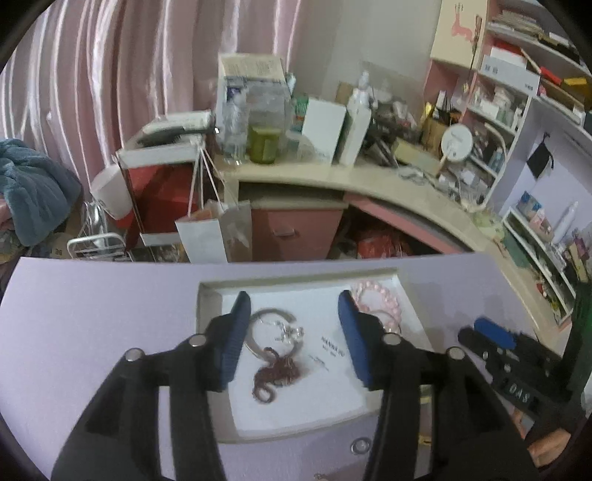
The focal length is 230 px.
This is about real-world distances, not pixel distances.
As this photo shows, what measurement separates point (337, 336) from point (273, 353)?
8.3 centimetres

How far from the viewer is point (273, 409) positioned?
0.186 meters

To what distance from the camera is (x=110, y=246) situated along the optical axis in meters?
0.536

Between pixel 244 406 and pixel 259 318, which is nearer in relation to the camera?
pixel 244 406

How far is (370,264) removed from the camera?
35.5cm

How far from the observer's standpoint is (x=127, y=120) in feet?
1.866

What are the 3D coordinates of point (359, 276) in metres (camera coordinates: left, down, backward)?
(-0.094, 0.051, -0.321)

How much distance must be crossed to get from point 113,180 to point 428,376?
560 mm

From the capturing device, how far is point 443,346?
0.862ft

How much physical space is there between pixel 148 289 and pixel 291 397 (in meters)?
0.226

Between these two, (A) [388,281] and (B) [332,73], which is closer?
(A) [388,281]

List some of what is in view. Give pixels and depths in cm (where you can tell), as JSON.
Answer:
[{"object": "dark red bead string", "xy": [276, 376]}, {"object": "shallow white tray", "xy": [211, 292], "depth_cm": 26.7}, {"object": "pink bead bracelet", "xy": [377, 303]}, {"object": "paper bag", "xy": [215, 233], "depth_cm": 50.9}]

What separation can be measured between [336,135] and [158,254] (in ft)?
2.125

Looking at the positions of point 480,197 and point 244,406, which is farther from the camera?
point 480,197

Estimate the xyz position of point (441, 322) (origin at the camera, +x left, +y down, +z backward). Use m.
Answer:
(-0.237, 0.130, -0.296)

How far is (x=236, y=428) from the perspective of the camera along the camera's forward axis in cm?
16.3

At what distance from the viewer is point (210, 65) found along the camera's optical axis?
58.0 centimetres

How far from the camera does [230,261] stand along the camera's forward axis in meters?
0.591
